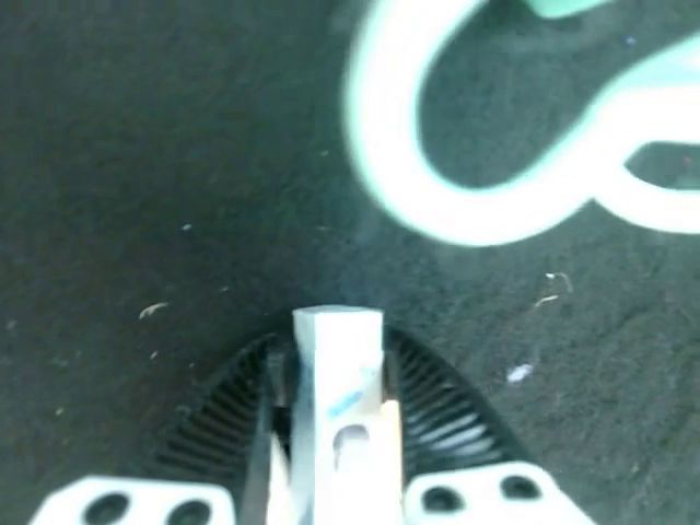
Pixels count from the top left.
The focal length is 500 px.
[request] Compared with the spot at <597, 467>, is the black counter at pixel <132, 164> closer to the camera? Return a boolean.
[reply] true
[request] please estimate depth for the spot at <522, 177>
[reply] The camera is 15 cm from the spot at <522, 177>.
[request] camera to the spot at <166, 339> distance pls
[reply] It's 13 cm away.
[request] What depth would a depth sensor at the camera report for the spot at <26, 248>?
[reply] That's 12 cm.
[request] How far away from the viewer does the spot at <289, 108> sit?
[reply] About 13 cm from the camera.
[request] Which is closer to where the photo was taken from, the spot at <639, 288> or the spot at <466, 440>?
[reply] Pretty sure it's the spot at <466, 440>.
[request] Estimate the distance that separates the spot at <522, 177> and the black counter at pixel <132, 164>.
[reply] 11 cm or so.
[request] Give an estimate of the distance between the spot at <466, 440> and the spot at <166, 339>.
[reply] The distance is about 8 cm.
